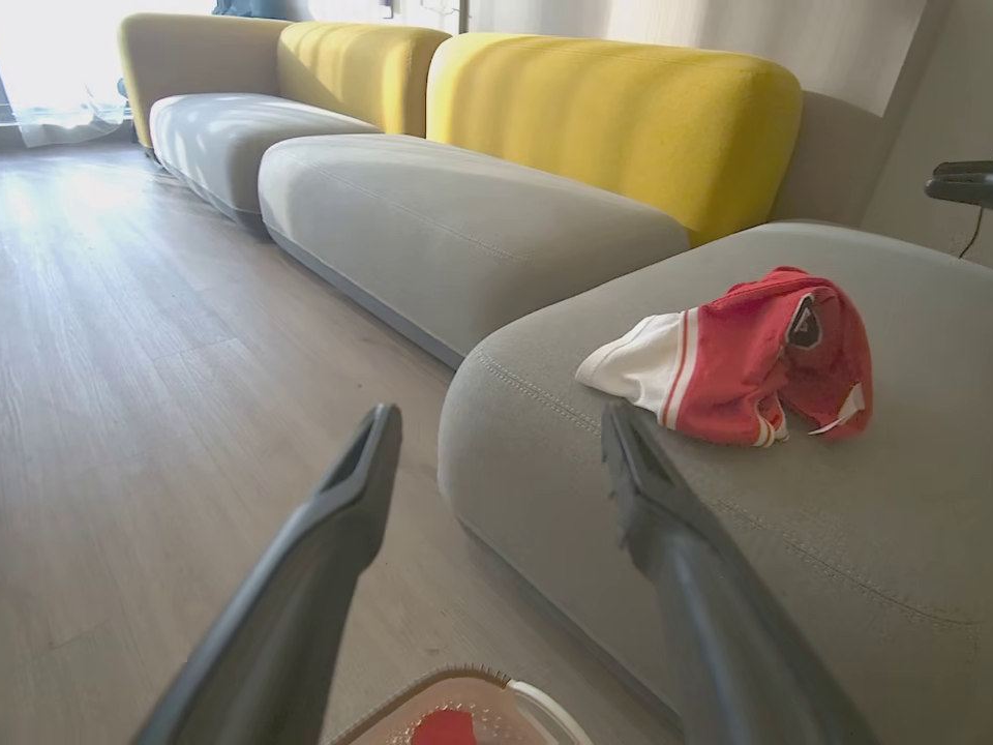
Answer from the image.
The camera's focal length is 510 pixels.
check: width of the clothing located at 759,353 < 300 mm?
yes

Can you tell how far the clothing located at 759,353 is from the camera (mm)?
Looks like 431 mm.

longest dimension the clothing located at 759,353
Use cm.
Around 25.1 cm, longest side.

